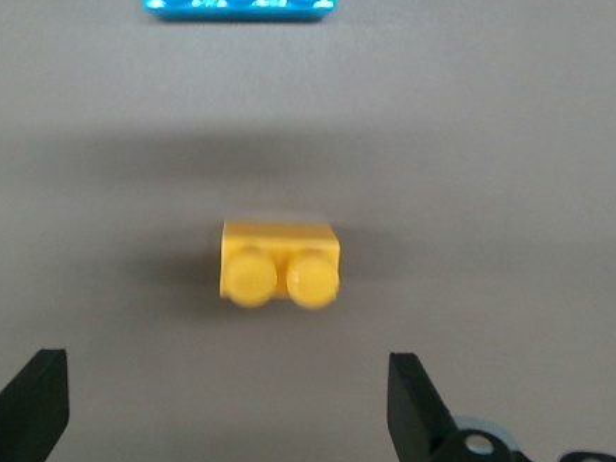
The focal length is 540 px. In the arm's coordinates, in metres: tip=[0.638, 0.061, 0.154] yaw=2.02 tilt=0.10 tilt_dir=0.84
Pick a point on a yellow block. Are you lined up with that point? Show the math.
Yellow block: at (268, 258)
Where the gripper would land: (236, 229)
Offset right in the picture ≈ 0.015 m
Offset up in the picture ≈ -0.010 m
Picture right, in the arm's axes = (cos(yaw), sin(yaw)) = (cos(2.02), sin(2.02)) = (-0.434, 0.901)
Picture up, in the arm's axes = (-sin(yaw), cos(yaw)) = (-0.901, -0.434)
Move = offset right × picture right + offset up × picture up = 0.015 × (-0.434, 0.901) + (-0.010) × (-0.901, -0.434) = (0.003, 0.018) m
Goal = tip + move = (0.638, 0.061) + (0.003, 0.018) = (0.641, 0.079) m
Length of the move = √(0.003² + 0.018²) = 0.018 m
Lined up (within 0.02 m)? 0.018 < 0.02, so yes
